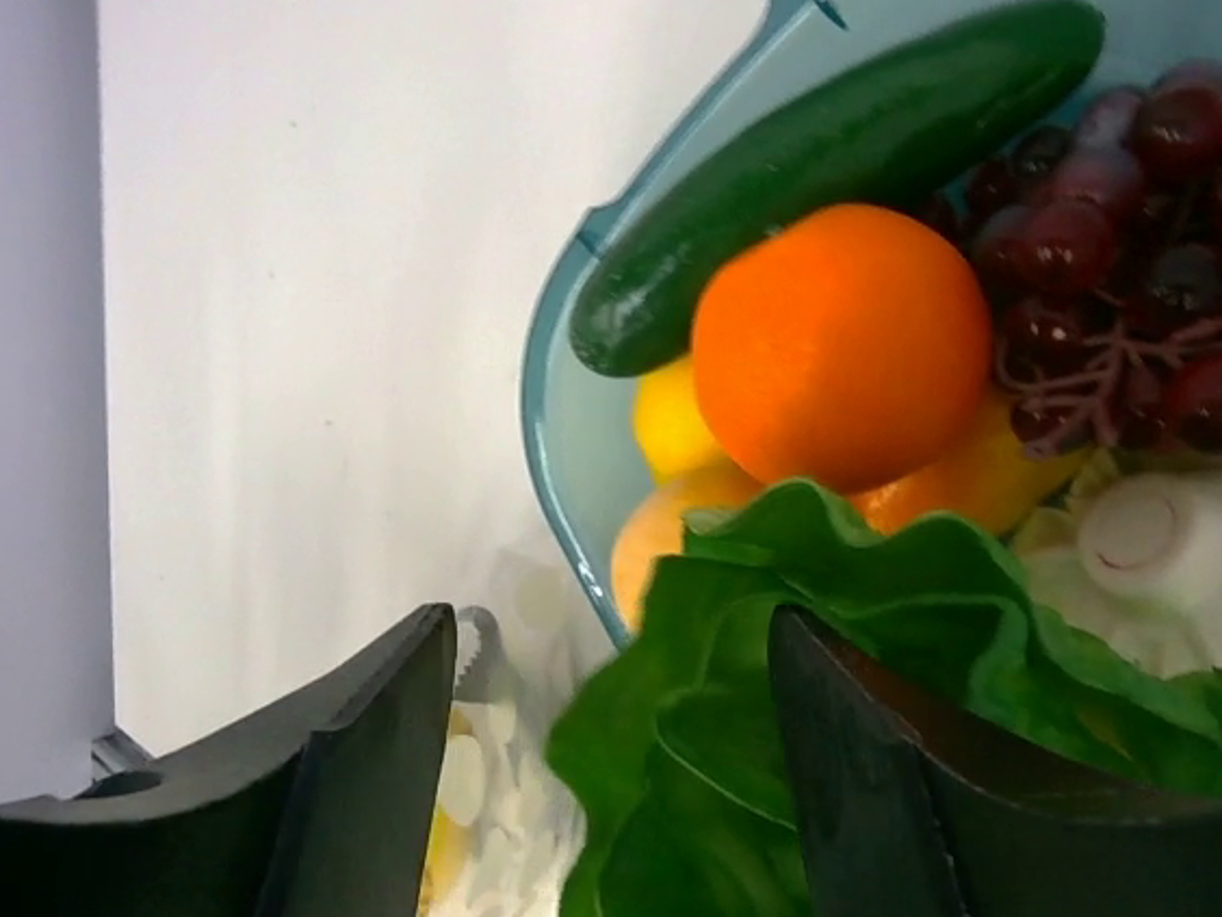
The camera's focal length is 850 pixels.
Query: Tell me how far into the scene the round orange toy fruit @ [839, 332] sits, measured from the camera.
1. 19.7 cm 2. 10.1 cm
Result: 1.
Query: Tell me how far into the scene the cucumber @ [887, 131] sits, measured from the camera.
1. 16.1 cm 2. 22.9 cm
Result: 2.
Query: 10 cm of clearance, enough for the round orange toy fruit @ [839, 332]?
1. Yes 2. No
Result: 1.
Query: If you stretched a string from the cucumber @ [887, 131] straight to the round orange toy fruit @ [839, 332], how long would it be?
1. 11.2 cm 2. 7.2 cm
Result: 2.
